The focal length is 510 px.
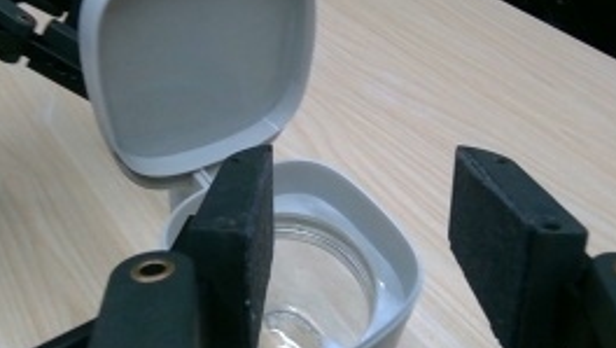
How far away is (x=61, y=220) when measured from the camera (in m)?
0.284

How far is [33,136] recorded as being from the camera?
0.328 m

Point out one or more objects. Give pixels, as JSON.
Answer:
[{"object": "jar", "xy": [330, 279]}]

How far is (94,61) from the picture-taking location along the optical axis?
13.8cm

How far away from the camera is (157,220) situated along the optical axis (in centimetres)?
29.1

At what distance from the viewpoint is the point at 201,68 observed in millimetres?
165

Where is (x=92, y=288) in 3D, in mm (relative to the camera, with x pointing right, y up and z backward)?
(-107, -57, -257)

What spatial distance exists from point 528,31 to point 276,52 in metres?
0.430

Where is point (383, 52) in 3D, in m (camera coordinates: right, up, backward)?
(0.069, 0.110, -0.452)

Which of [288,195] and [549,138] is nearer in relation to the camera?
[288,195]

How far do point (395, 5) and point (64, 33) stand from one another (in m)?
0.396

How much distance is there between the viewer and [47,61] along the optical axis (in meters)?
0.202

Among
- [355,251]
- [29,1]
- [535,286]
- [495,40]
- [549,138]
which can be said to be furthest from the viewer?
[495,40]

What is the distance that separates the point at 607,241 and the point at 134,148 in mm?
297

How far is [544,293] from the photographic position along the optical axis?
0.242 feet

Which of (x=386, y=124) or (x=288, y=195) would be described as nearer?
(x=288, y=195)

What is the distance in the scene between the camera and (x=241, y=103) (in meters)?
0.185

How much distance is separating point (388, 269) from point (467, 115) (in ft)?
0.853
